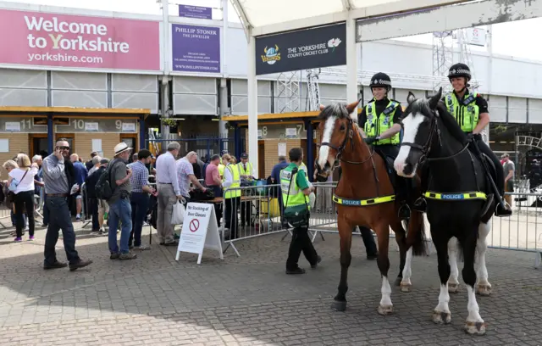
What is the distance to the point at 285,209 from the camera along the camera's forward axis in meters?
7.96

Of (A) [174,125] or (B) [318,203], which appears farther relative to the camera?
(A) [174,125]

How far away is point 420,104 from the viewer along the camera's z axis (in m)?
5.12

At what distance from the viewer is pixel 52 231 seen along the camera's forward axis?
8.40 metres

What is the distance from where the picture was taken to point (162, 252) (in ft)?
33.0

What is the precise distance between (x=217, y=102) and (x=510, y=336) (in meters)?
25.4

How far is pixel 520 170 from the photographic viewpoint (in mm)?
22375

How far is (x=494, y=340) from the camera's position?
5.07 m

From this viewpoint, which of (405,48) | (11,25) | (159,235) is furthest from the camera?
(405,48)

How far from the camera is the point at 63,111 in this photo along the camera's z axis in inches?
694

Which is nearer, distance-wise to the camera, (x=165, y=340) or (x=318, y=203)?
(x=165, y=340)

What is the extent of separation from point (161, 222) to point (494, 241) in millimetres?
7238

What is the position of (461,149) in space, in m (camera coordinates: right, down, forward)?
(2.03, -0.25, 5.43)

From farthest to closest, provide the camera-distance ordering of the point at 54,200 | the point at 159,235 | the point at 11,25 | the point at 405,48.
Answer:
the point at 405,48
the point at 11,25
the point at 159,235
the point at 54,200

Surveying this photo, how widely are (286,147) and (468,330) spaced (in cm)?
1378

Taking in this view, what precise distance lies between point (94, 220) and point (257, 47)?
242 inches

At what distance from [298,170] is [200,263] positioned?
97.4 inches

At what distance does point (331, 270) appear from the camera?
27.1 feet

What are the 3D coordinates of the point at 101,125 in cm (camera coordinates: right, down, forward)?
(-606, -168, 1825)

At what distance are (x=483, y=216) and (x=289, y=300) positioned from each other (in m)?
2.56

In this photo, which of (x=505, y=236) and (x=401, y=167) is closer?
(x=401, y=167)

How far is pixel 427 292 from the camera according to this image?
6.89 meters

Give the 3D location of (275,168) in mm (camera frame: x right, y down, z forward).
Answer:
(121, -121, 13266)
